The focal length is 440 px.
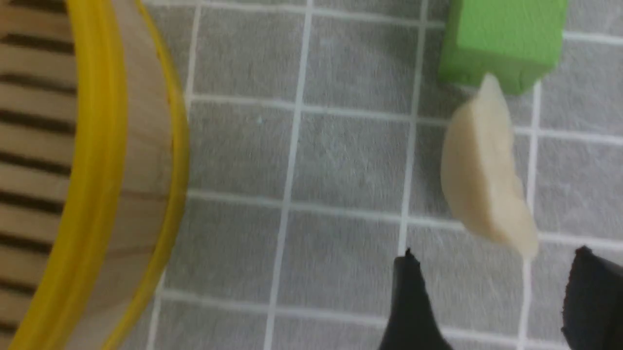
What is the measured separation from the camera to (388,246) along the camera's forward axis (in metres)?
0.177

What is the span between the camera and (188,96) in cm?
18.9

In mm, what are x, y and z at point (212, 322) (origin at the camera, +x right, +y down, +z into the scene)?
(-43, 56, 177)

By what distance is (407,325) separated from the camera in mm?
87

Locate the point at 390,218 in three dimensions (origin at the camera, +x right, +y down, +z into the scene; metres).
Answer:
(0.028, 0.014, 0.178)

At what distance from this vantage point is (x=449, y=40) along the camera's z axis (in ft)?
0.524

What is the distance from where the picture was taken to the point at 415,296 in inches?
3.75

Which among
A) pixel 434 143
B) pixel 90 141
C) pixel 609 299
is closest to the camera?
pixel 609 299

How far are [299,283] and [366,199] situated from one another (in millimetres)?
43

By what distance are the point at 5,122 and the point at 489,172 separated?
7.04 inches

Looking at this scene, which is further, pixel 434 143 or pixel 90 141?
pixel 434 143

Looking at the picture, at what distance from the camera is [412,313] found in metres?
0.090

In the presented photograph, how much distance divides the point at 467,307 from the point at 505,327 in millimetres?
16

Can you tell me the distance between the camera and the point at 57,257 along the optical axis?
120 mm

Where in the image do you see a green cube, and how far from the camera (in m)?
(503, 41), 0.150 m

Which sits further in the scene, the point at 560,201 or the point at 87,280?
the point at 560,201

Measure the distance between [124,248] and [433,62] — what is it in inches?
5.43

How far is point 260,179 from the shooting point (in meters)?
0.183
